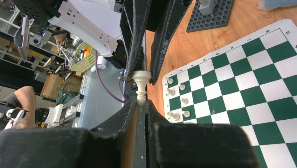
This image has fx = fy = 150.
From the lens, the board seen at <245, 81> is about 12.8 inches away.
Comparing the surface at <95, 101> with the surface at <275, 125>, the object at greater depth is the surface at <95, 101>.
Weighing the surface at <257, 17> against the surface at <161, 86> for camera distance, the nearer is the surface at <257, 17>.
The surface at <268, 60> sits 12.2 inches from the camera.
In this photo, of the surface at <49, 17> and the surface at <69, 90>, the more distant one is the surface at <69, 90>.
